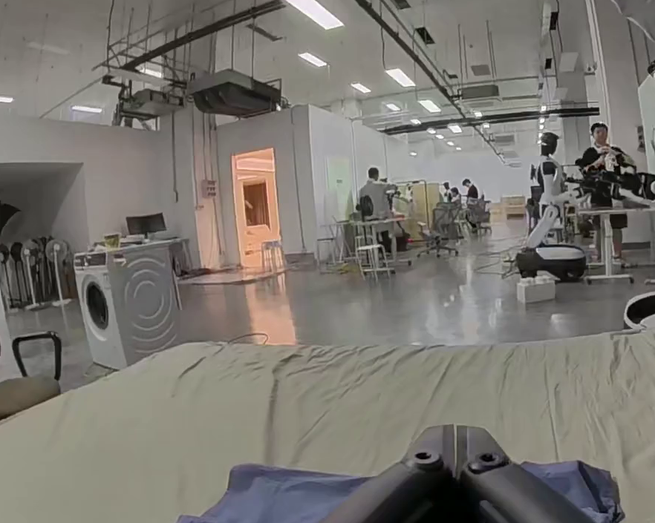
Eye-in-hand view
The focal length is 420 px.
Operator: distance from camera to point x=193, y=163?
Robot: around 799.1 cm
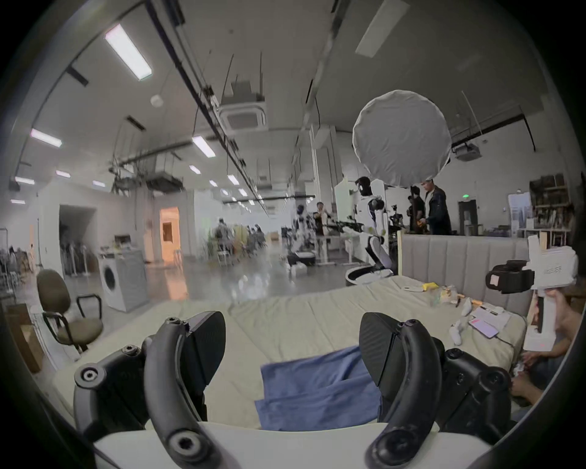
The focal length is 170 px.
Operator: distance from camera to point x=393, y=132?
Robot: around 104.2 cm
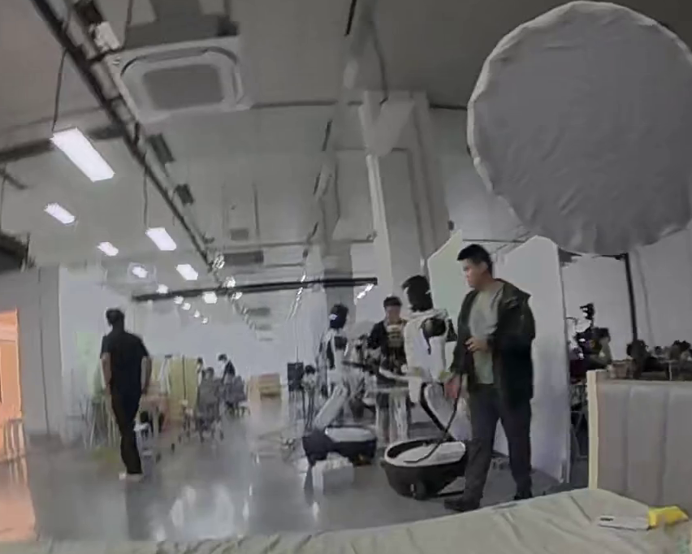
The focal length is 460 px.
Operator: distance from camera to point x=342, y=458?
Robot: around 393.6 cm
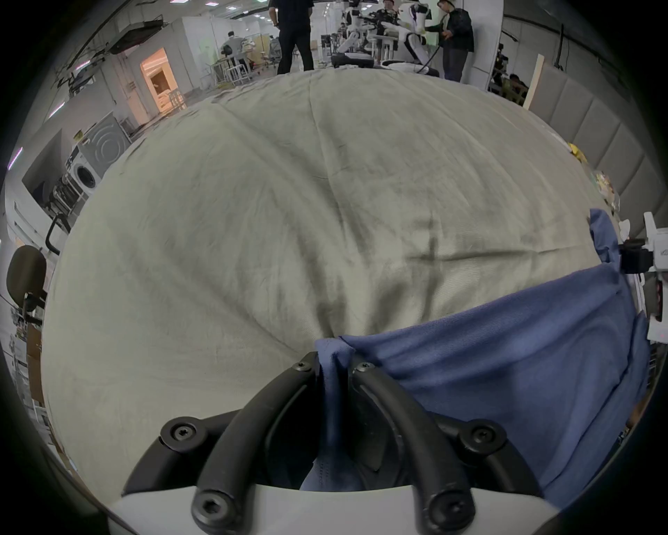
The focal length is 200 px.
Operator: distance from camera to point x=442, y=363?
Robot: around 10.1 cm
